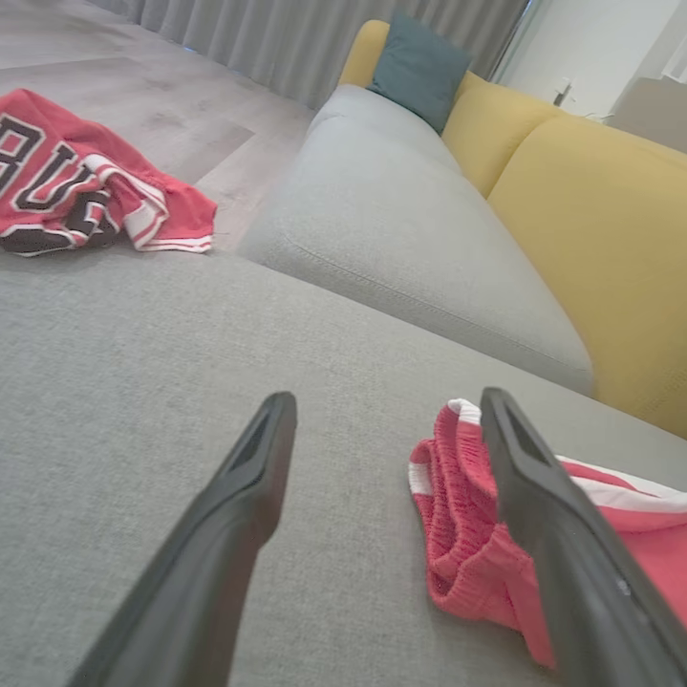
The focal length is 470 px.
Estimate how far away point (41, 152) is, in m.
0.281
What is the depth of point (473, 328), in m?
0.635
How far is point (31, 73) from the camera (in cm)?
150.9
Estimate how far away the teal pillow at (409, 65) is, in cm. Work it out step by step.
Physical size ≈ 43.1 cm
Opposite edges: (383, 49), (454, 94)
Apparent size = √((454 − 383)² + (94 − 49)²) = 84 px
Depth = focal length × physical size ÷ apparent size = 470 × 43.1 ÷ 84 = 241.2 cm
